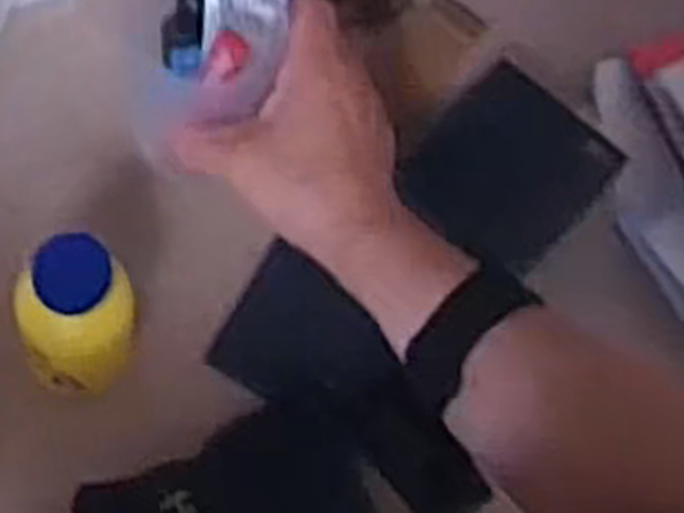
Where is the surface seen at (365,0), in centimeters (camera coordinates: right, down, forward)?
(1.0, -14.3, 78.8)

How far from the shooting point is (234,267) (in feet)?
2.387

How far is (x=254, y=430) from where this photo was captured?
63.4cm

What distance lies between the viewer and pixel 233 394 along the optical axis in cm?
70.0

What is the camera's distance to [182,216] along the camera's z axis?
2.428ft

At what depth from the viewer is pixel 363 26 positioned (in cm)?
78.8

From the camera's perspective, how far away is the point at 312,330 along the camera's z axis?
710mm

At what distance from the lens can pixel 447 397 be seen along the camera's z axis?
556mm

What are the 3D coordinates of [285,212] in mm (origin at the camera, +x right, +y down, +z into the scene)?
(-25, -19, 598)

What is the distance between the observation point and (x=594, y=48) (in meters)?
0.802

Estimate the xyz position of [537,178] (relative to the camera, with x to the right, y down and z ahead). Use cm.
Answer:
(9.8, -3.9, 73.5)

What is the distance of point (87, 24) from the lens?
2.540 ft
